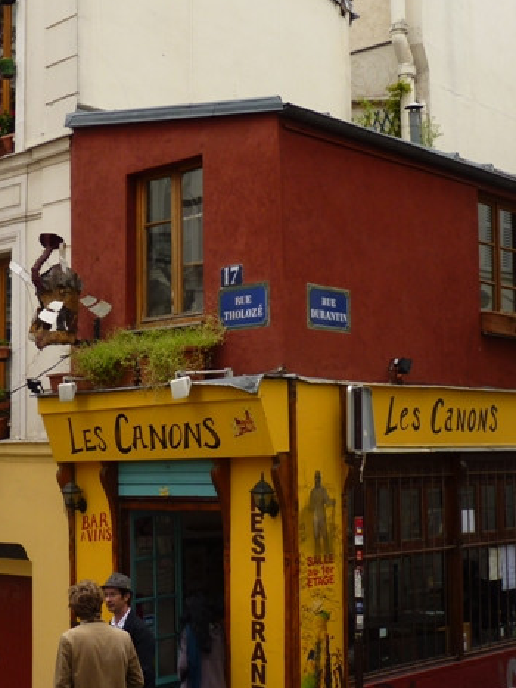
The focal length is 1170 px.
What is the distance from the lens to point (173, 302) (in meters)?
10.7

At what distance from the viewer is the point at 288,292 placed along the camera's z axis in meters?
9.72

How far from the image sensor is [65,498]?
11.2 meters

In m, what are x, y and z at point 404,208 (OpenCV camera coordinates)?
(1.40, -1.29, 11.20)

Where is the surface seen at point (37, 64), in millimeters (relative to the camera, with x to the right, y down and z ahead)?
(-2314, -2941, 12298)

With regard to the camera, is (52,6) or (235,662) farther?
(52,6)

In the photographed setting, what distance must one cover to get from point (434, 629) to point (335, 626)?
193 cm

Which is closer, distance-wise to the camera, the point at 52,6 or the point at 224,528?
the point at 224,528

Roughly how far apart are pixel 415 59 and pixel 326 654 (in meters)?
10.4

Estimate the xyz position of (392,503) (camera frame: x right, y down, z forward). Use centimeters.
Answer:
(126, 149, 1102)

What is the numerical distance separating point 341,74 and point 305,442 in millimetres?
7438

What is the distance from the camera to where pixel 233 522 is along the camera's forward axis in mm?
9825

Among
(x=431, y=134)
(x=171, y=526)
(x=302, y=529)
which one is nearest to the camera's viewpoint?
(x=302, y=529)

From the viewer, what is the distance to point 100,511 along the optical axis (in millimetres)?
11038

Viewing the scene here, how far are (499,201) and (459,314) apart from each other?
1.56 meters

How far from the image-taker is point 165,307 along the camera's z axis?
10810 mm

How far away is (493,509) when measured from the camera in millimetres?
12263

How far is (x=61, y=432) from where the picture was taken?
11171mm

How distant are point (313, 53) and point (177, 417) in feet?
22.1

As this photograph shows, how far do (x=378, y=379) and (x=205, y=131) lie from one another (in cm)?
270

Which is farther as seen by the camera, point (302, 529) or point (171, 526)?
point (171, 526)

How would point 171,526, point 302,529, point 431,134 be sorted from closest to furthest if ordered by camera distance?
point 302,529, point 171,526, point 431,134

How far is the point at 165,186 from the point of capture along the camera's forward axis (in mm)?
10922
